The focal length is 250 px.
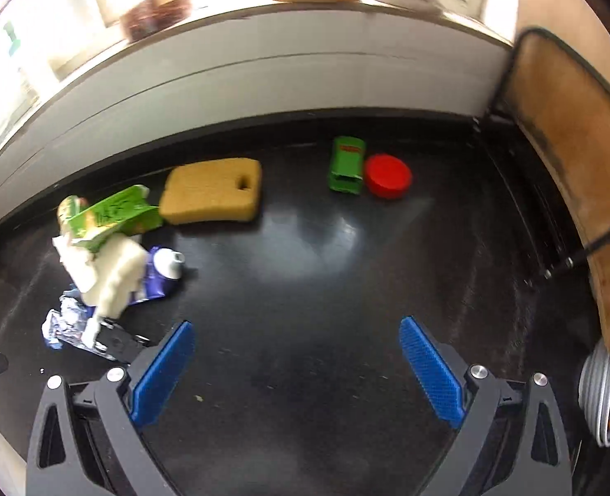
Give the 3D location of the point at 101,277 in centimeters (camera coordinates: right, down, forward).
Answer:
(-19.0, 2.7, 17.9)

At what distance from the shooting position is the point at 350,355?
0.193 metres

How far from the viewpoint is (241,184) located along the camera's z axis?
0.788 ft

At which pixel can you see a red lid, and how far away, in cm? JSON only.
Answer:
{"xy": [388, 175], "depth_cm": 25.1}

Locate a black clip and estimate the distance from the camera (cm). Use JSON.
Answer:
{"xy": [119, 342], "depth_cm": 19.3}

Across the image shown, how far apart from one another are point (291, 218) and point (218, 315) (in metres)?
0.117

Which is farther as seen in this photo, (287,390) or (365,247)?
(365,247)

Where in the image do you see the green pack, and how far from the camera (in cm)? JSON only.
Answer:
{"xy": [112, 217], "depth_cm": 19.6}

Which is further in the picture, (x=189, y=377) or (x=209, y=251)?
(x=209, y=251)

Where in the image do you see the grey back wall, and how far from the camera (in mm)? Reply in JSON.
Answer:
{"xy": [256, 83], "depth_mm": 235}

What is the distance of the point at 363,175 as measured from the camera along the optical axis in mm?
262

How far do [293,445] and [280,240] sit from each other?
187 mm

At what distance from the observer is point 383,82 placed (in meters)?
0.244

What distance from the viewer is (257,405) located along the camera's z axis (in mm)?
177

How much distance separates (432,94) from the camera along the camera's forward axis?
255 mm

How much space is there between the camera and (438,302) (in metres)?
0.208

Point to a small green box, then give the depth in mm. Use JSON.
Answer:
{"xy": [346, 165], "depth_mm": 245}

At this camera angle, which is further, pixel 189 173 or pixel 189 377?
pixel 189 173

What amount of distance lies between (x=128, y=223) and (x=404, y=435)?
12.55 inches

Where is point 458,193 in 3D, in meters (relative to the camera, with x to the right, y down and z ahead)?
(0.185, -0.066, 0.259)

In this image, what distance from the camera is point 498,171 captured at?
0.277m

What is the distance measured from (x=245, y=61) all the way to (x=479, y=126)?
1.044 feet

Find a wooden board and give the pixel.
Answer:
(573,152)
